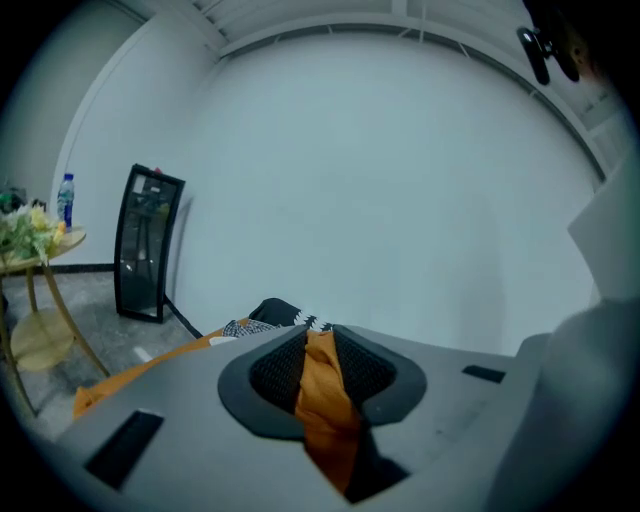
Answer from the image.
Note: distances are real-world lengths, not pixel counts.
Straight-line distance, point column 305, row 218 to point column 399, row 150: 48.9 cm.
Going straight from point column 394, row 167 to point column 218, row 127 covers 119.5 cm.
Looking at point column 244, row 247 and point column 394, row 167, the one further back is point column 244, row 247.
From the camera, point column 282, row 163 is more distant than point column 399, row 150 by 12.7 cm.
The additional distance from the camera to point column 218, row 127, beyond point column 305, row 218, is 16.0 cm.
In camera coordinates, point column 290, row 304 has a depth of 60.1 cm.
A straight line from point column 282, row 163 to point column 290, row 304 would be 63.9 cm long.
